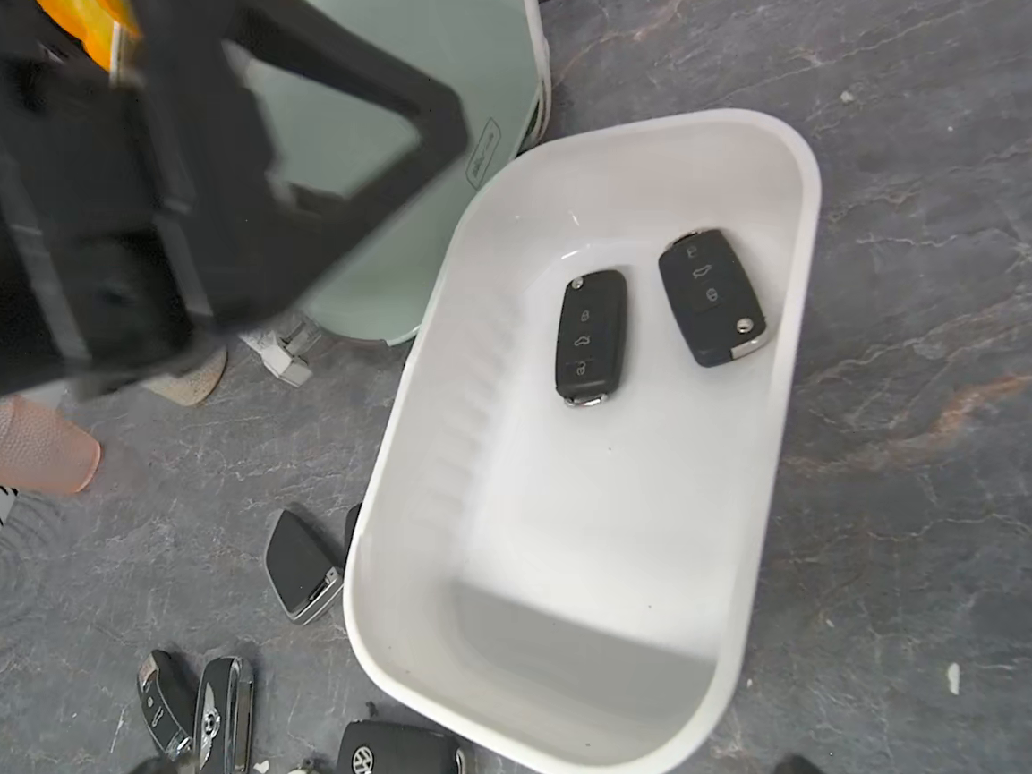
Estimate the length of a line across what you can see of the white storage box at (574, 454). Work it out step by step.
True size ~ 24.8 cm
Edge pixels: (518, 761), (635, 123)
Apparent size = sqrt((635 - 518)**2 + (761 - 123)**2) = 649 px
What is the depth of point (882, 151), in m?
0.273
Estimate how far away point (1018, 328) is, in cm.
22.3
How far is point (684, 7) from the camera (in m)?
0.371
